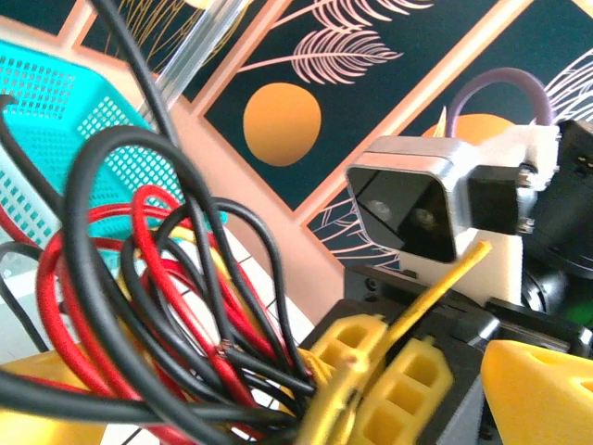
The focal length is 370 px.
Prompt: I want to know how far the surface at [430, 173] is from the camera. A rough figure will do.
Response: It's 12 centimetres away.

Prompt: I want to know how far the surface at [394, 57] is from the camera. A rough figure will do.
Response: It's 70 centimetres away.

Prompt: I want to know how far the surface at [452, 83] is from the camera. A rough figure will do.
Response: It's 68 centimetres away.

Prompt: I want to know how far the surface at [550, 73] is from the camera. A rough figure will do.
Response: It's 63 centimetres away.

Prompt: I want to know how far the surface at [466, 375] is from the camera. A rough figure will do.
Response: It's 12 centimetres away.

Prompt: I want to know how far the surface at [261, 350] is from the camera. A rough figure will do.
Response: It's 10 centimetres away.

